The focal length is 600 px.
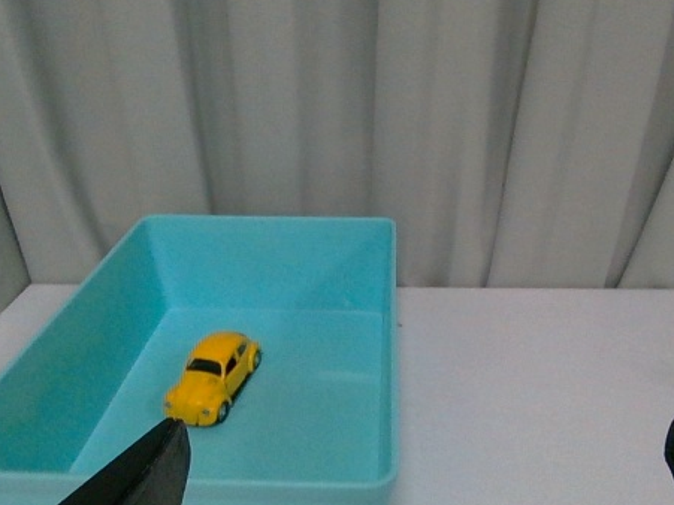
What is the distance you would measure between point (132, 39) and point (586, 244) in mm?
455

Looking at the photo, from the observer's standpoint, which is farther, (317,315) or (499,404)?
(317,315)

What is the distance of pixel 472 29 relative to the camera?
48.9 centimetres

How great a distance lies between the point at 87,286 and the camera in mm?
474

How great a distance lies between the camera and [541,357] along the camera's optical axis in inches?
21.50

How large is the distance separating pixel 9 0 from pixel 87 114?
0.101 meters

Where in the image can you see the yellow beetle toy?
[214, 375]

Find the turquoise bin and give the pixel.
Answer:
(389, 380)

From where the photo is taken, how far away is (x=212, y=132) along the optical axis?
563mm

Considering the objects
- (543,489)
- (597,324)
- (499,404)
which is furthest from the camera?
(597,324)

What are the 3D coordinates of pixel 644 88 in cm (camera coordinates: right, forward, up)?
(26.6, 51.2, 14.1)

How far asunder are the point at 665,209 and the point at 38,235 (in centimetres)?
61.6

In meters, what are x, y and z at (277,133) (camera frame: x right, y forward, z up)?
(-0.053, 0.550, 0.106)

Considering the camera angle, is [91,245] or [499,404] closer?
[499,404]

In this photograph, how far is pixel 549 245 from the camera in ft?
1.925

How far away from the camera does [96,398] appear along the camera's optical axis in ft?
1.530

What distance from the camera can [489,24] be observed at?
48.6 cm

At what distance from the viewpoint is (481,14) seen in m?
0.483

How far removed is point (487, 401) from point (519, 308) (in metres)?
0.164
